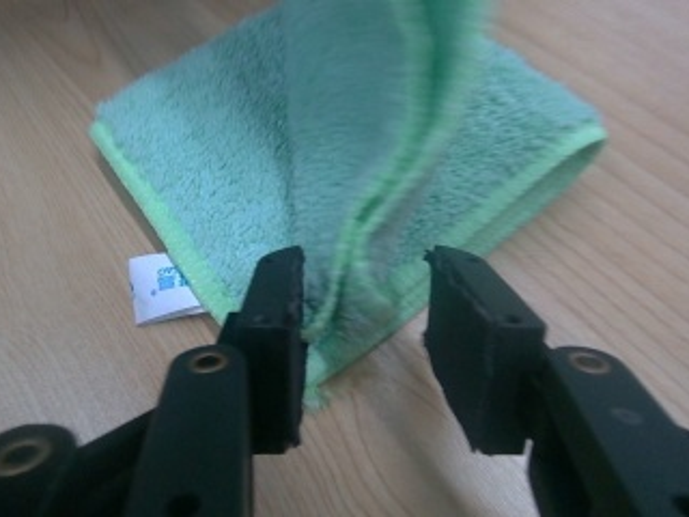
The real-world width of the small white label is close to 1.7 cm.
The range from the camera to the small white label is 14.2 cm.
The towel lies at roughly 12.0 cm from the camera.
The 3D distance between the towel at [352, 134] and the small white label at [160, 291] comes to 7.4 cm.
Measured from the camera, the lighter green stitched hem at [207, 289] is 13.7 cm away.
